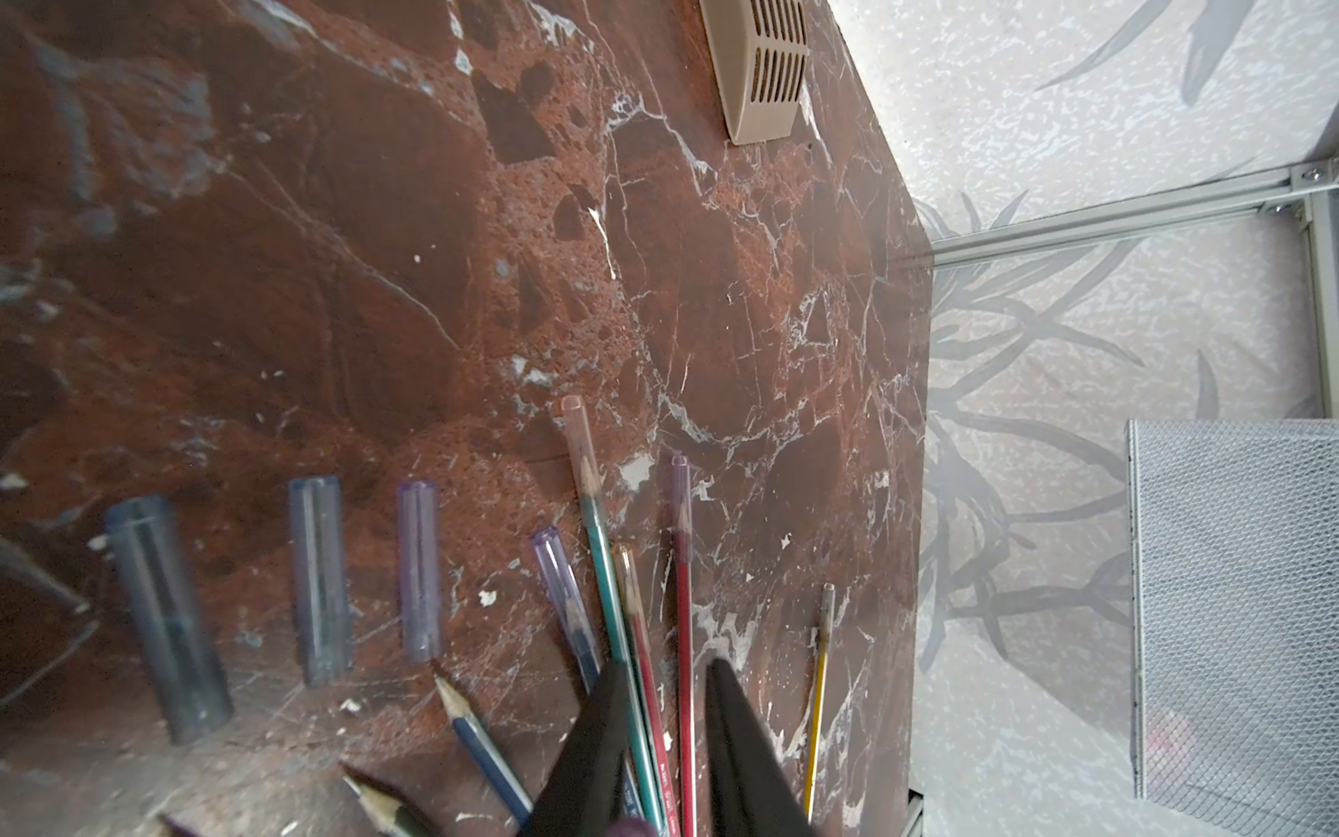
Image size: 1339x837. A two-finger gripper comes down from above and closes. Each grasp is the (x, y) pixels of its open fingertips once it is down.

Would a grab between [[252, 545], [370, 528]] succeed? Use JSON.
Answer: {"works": true}

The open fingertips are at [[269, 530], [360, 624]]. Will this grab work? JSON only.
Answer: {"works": false, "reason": "slips"}

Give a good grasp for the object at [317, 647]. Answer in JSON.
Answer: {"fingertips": [[231, 605], [387, 559]]}

